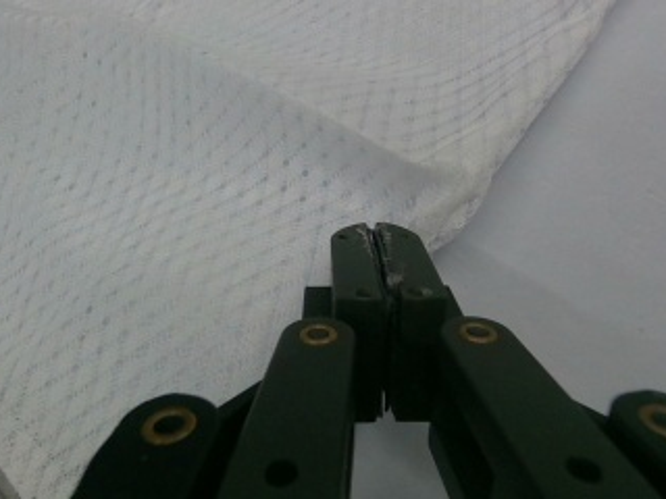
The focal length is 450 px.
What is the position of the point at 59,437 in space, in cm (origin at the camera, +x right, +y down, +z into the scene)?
(-6.8, 4.7, 11.4)

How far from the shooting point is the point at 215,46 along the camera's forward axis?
158 mm

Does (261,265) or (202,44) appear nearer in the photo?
(261,265)

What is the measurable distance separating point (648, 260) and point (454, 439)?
73 mm

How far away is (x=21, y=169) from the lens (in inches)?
6.09

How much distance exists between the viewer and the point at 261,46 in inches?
6.10

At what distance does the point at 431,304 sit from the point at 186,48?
133mm

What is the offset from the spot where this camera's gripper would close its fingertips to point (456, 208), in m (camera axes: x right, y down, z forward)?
(0.021, -0.017, 0.006)

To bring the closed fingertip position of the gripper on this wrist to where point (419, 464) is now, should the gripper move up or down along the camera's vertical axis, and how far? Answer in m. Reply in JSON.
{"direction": "down", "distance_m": 0.040}

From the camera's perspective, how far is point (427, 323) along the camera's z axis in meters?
0.074

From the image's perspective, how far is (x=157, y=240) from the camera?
13.3 centimetres

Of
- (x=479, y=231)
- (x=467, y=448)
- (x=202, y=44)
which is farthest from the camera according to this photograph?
(x=202, y=44)

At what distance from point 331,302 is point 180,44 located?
123mm

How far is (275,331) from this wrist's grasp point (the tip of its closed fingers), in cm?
3.0

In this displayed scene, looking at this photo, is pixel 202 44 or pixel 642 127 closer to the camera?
pixel 642 127

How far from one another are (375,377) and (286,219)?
0.205ft

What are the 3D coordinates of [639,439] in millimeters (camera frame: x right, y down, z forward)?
(36, 22, 52)

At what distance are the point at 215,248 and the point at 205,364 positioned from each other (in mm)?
33

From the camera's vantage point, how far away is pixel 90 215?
5.59 inches

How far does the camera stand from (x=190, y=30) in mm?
166

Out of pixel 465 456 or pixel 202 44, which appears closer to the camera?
pixel 465 456

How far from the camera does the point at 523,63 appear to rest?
135mm

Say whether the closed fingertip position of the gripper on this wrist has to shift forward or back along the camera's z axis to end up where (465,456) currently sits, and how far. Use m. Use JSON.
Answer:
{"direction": "back", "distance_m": 0.049}

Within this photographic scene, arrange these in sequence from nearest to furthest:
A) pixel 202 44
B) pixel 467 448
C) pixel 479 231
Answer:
pixel 467 448 < pixel 479 231 < pixel 202 44

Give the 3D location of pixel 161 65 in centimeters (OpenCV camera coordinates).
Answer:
(-5.9, -6.4, 15.7)

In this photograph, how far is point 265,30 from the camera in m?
0.158

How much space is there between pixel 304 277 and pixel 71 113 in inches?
4.30
